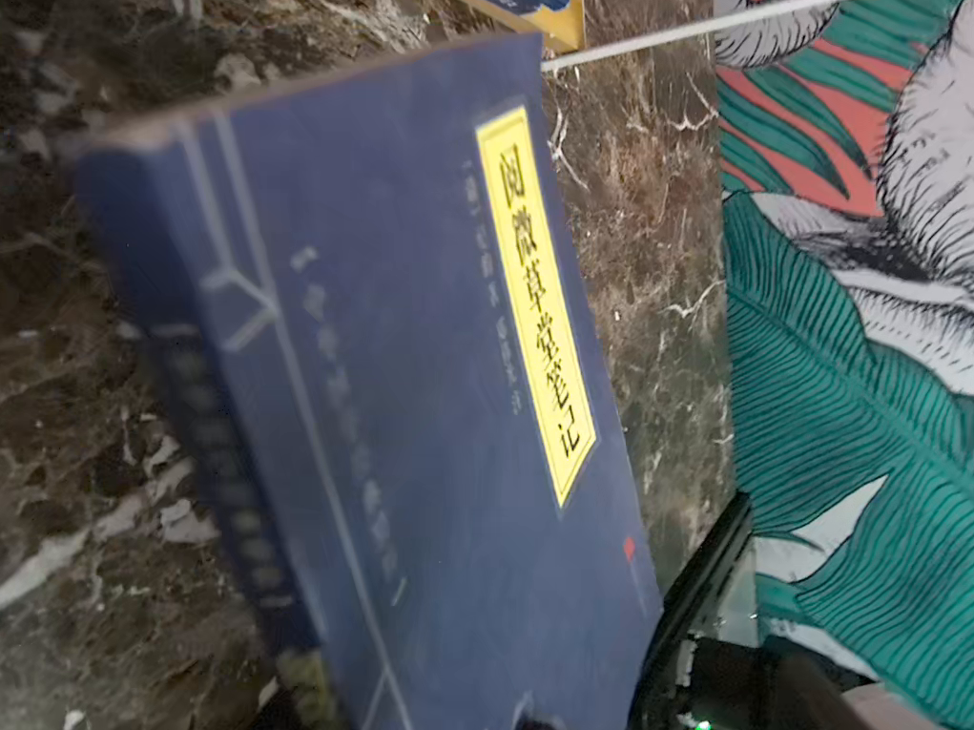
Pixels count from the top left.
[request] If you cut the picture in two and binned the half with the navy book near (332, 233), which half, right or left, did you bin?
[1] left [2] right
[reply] [1]
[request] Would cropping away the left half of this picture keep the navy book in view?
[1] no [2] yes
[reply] [1]
